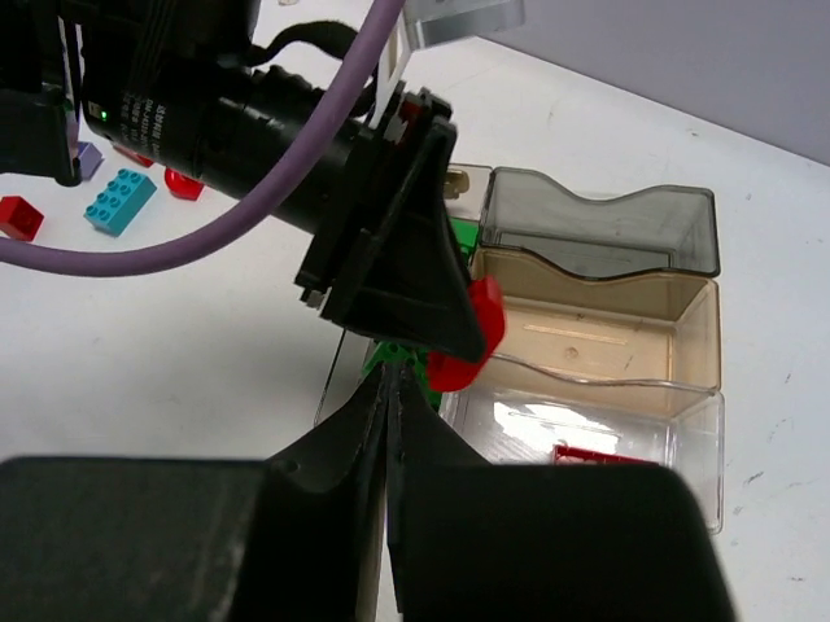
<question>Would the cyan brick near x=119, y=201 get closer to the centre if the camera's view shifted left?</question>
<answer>yes</answer>
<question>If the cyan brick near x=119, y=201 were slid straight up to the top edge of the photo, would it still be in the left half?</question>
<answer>yes</answer>
